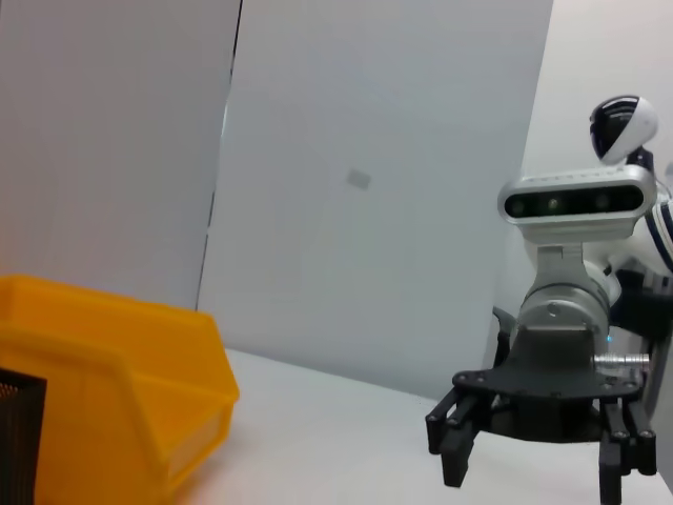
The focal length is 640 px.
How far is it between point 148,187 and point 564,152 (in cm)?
205.9

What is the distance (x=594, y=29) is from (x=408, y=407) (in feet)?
6.889

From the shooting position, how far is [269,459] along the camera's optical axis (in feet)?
1.835

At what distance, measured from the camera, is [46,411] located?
41.3 cm

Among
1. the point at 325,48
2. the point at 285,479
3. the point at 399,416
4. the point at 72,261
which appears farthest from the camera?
the point at 325,48

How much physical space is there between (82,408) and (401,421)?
0.393 meters

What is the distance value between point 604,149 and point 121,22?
1715 mm

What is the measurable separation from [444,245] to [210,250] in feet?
1.054

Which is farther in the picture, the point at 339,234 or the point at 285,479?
the point at 339,234

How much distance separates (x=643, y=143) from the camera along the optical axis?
193.7 centimetres

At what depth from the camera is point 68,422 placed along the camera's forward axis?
1.345 ft

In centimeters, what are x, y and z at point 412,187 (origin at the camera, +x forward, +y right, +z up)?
(85.0, 11.0, 8.9)

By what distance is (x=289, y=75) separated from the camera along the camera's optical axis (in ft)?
2.823

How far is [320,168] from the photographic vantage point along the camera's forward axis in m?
0.865

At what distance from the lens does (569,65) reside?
2409mm

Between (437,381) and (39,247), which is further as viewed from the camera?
(437,381)

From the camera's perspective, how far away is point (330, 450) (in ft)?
1.957

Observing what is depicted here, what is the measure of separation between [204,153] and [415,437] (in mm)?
453

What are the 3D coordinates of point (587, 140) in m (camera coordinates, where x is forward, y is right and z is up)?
(2.435, 0.971, 0.432)

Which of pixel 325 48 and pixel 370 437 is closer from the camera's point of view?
pixel 370 437

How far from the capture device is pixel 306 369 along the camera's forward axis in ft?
2.788

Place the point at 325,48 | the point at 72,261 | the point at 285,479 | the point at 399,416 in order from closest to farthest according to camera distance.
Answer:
the point at 285,479 → the point at 72,261 → the point at 399,416 → the point at 325,48

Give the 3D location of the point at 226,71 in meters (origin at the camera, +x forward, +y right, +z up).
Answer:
(0.865, -0.138, 0.248)
